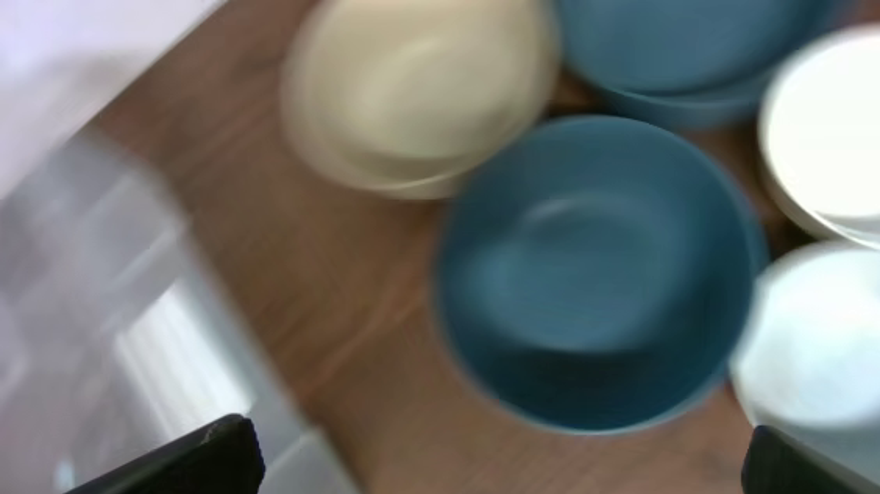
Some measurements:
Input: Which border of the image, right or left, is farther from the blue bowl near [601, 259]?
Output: left
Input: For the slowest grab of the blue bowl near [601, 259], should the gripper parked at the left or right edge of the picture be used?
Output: left
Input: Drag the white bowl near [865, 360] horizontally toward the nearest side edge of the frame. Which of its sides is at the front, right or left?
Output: right
